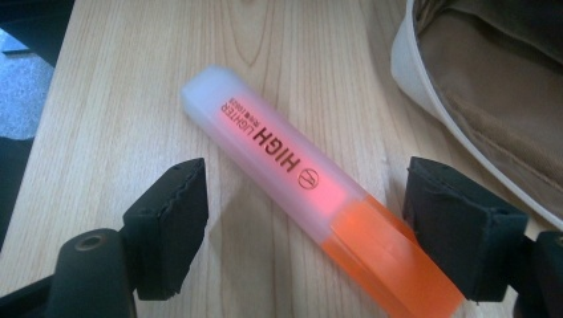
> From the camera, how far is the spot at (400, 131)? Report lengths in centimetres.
11.4 centimetres
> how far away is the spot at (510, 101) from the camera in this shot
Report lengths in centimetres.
10.4 centimetres
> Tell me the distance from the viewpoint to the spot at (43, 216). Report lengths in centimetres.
11.4 centimetres
